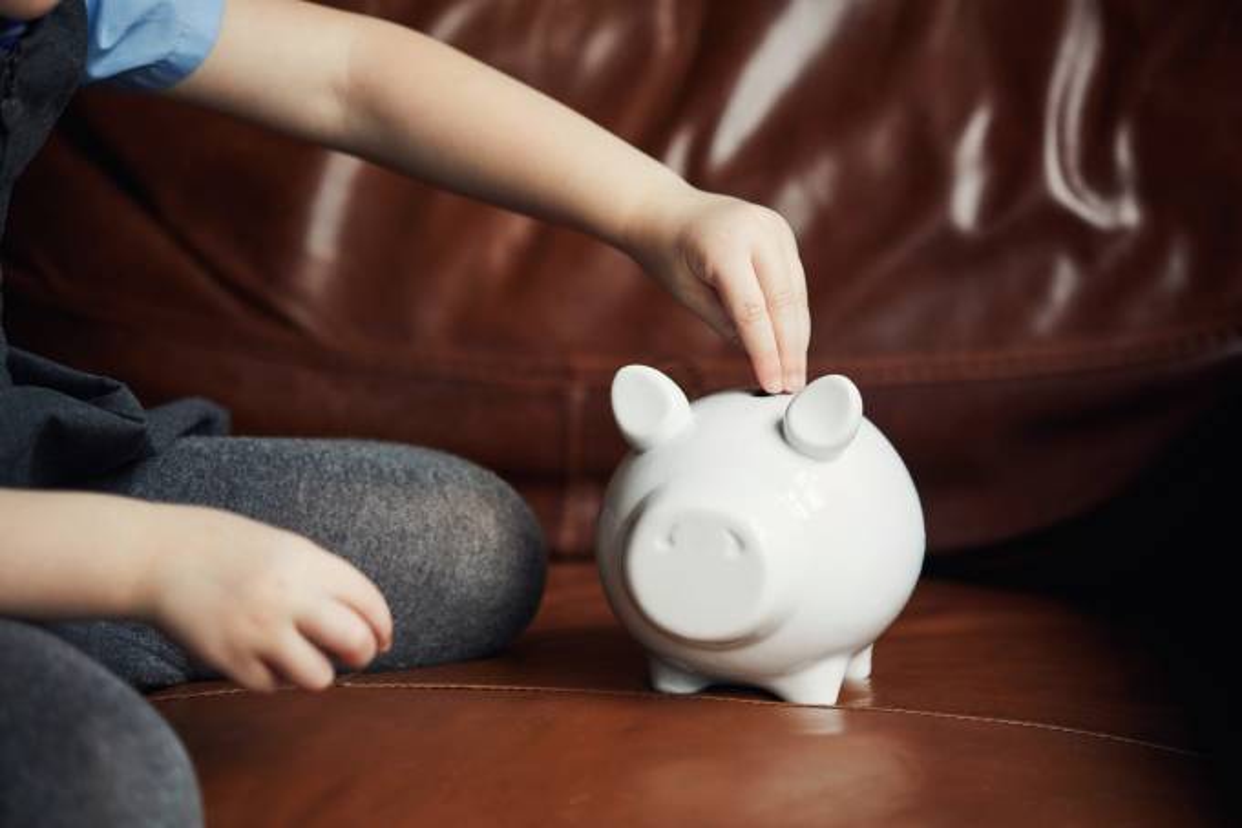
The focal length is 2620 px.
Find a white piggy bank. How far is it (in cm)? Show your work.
Pixel: (755, 534)
Edges: (612, 381), (868, 673)
Apparent size = sqrt((868 - 612)^2 + (673 - 381)^2) = 388 px
True size: about 17.0 cm
Depth = focal length * true size / apparent size = 2620 * 17.0 / 388 = 114.8 cm
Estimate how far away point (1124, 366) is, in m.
1.45
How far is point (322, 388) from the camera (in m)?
1.50
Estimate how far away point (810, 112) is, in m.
1.55
